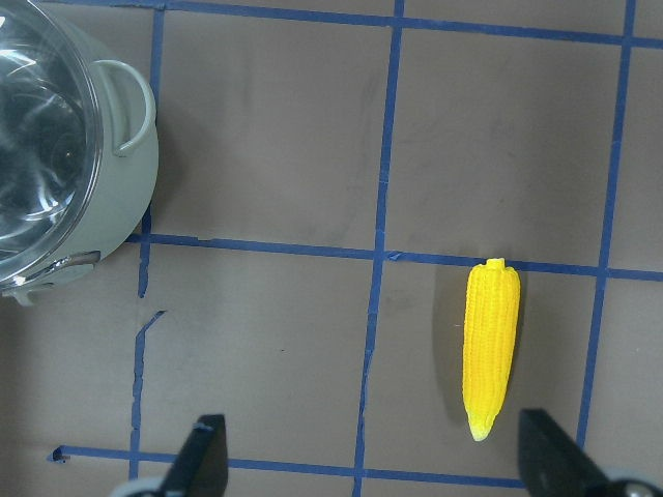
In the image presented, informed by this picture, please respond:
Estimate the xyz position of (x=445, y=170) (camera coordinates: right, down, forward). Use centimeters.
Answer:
(11.6, -8.2, 49.2)

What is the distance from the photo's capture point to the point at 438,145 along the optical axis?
1.608 feet

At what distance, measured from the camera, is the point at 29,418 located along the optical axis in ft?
1.679

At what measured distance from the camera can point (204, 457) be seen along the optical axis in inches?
4.83

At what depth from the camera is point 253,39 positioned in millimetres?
483

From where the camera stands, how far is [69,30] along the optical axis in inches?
14.12

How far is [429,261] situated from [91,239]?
316mm

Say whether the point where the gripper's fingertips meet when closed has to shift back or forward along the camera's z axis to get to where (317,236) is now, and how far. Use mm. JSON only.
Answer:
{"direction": "forward", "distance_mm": 337}

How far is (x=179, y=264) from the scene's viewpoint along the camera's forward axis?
0.500 meters

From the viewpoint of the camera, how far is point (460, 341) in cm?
50.5

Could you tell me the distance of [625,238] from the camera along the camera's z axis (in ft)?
1.629

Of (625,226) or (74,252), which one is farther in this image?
(625,226)

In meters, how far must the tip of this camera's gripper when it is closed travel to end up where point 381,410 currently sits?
0.370

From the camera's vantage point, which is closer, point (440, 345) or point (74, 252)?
point (74, 252)

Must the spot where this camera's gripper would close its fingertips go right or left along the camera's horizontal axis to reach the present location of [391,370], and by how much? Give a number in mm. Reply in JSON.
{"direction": "right", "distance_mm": 49}

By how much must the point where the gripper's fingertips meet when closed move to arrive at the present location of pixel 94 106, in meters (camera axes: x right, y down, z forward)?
(-0.187, -0.164, 0.192)

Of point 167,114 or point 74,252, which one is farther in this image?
point 167,114

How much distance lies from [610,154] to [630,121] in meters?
0.038

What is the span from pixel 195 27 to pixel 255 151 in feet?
0.449

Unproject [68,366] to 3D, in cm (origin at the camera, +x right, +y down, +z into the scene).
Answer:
(-27.9, 12.3, 50.8)

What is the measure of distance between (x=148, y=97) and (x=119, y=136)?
3.7 centimetres

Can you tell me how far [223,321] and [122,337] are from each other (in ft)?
0.352

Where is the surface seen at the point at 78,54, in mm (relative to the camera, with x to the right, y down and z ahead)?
(-185, -143, 349)

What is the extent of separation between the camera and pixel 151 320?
504 mm

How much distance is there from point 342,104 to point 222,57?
0.425 feet
